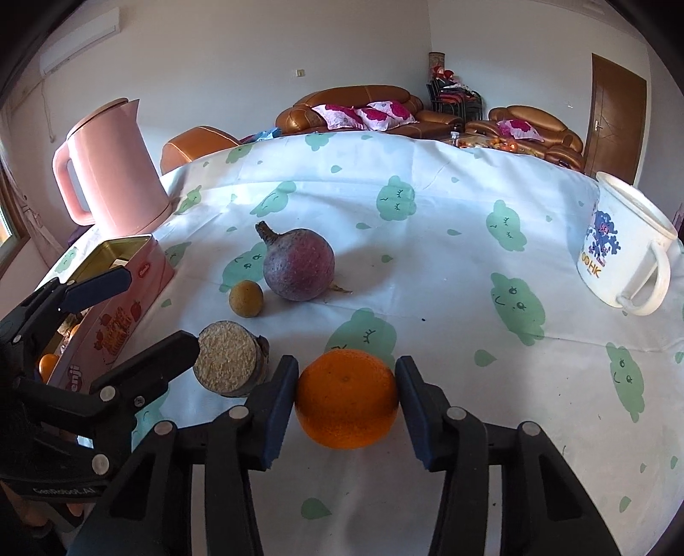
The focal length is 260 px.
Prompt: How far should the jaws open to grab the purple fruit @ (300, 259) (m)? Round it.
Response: About 0.05 m

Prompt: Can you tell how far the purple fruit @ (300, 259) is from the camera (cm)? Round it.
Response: About 16 cm

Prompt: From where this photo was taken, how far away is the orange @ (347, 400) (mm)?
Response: About 96 mm

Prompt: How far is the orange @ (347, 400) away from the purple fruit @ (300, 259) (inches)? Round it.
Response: About 4 in

